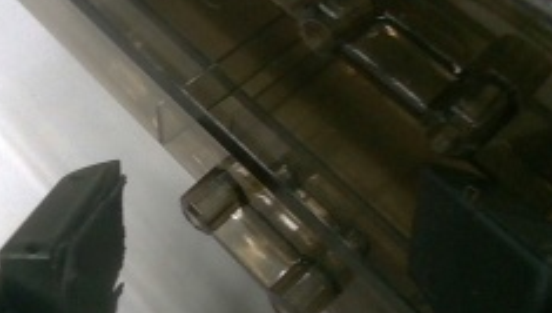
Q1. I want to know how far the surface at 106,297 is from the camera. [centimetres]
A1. 8.2 centimetres.

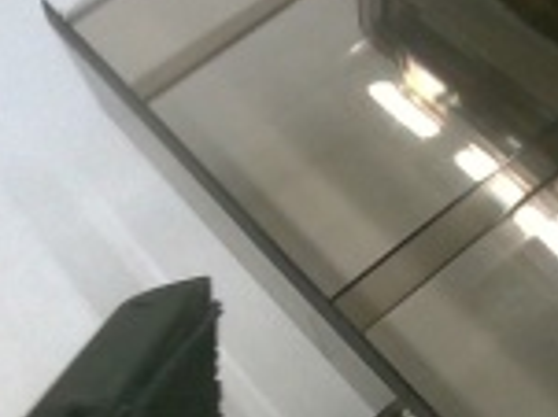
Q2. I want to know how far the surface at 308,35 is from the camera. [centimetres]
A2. 22.7 centimetres.

